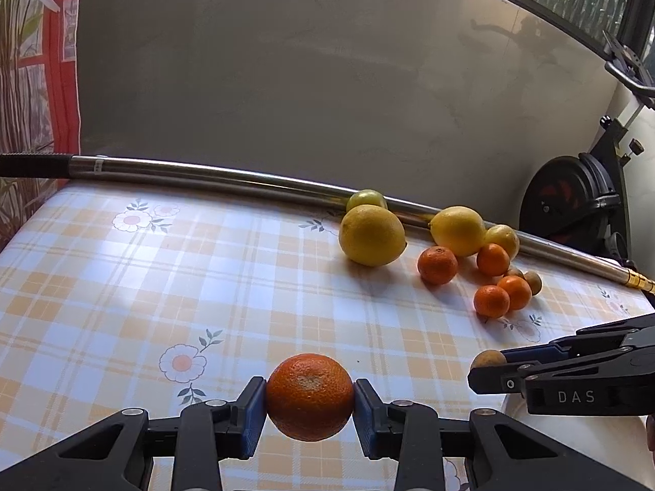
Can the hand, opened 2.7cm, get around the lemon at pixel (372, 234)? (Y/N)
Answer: N
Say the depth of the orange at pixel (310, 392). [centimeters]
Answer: About 13.4cm
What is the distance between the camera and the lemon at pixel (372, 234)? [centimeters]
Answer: About 32.5cm
